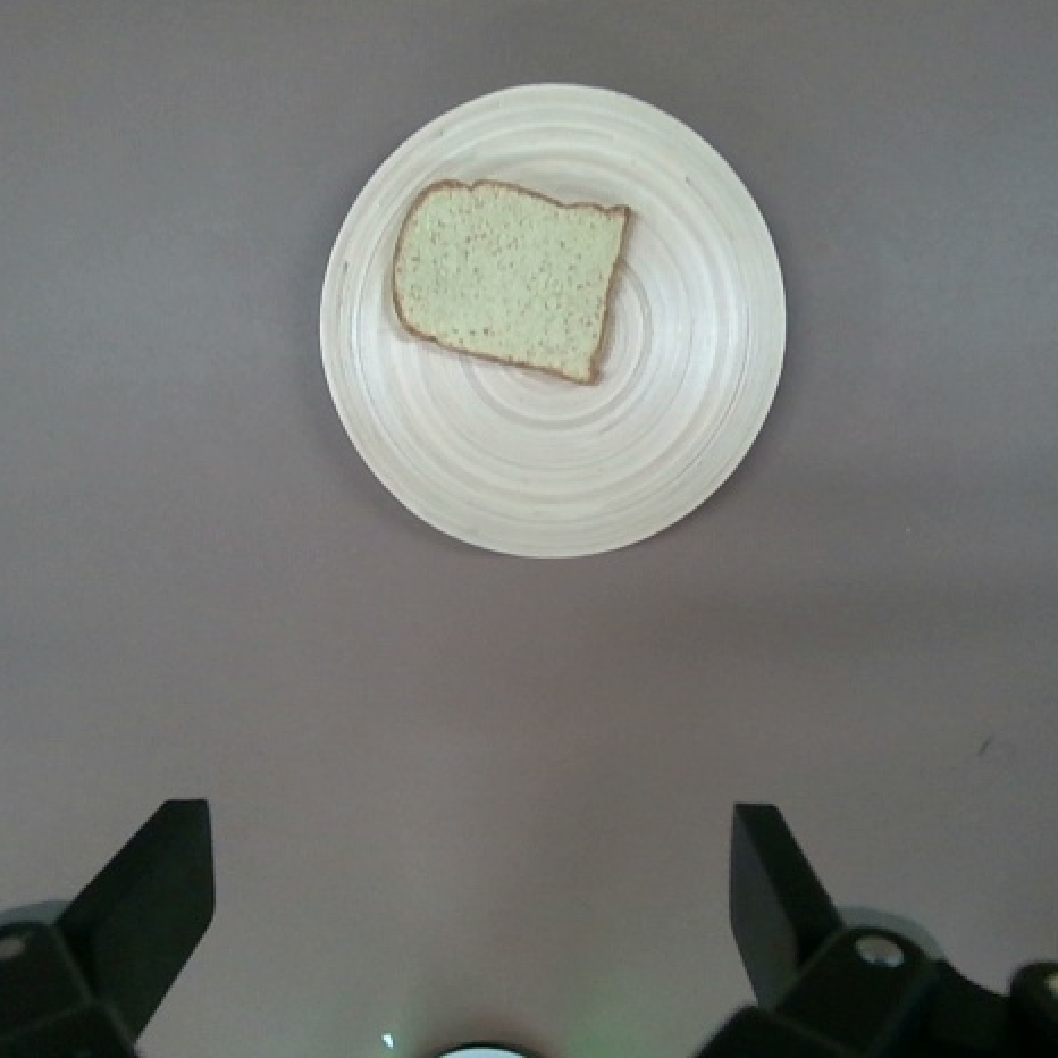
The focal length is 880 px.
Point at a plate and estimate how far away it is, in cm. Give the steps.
Position in the image: (523, 462)
Endpoints: (388, 488), (718, 157)
Apparent size = sqrt((718 - 388)^2 + (488 - 157)^2) = 467 px
Physical size ≈ 30.3 cm
Depth = focal length * physical size / apparent size = 880 * 30.3 / 467 = 57.1 cm
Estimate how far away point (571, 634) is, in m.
0.646
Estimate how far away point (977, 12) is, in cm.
57.1
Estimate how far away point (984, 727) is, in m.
0.651
